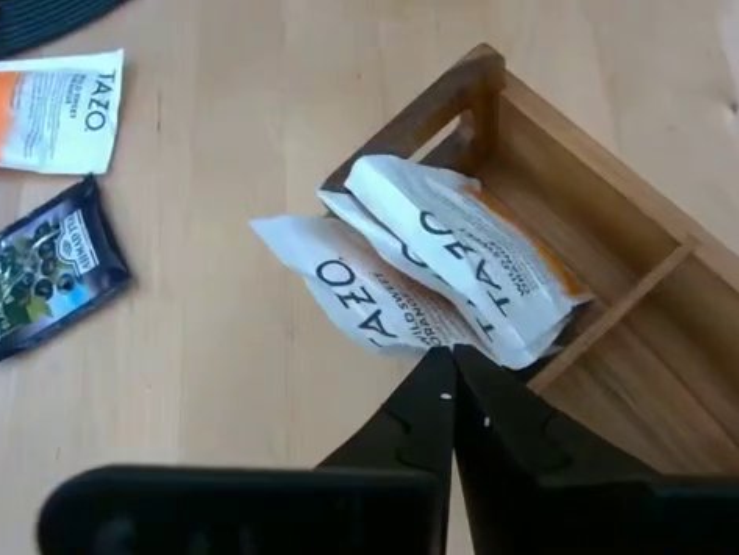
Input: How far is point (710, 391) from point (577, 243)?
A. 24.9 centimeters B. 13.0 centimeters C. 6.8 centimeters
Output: C
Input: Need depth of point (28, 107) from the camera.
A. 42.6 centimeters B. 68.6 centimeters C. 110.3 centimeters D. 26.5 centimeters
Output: D
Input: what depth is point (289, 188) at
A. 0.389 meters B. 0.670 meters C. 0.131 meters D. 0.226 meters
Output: D
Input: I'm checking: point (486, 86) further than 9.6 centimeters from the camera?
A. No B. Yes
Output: B
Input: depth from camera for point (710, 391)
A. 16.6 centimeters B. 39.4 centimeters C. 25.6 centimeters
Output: A
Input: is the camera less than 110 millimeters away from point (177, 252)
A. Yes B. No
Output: B
